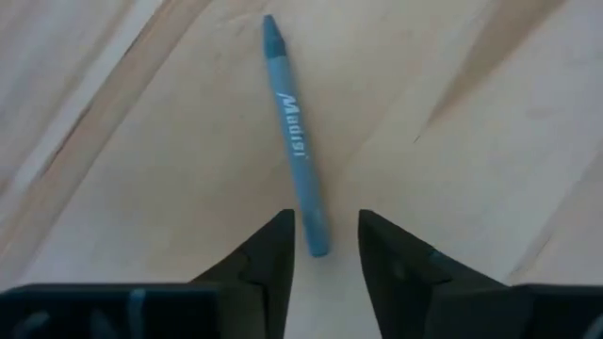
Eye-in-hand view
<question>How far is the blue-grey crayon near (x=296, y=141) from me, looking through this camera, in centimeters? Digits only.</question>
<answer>11.2</answer>
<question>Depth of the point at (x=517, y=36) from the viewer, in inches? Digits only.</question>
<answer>4.8</answer>
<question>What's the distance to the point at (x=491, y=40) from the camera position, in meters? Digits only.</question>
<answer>0.121</answer>
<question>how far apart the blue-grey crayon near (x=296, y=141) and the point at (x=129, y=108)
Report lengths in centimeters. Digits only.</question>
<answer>6.0</answer>
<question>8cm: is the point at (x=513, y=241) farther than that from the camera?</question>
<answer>yes</answer>
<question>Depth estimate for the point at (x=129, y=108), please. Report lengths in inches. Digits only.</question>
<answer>4.2</answer>
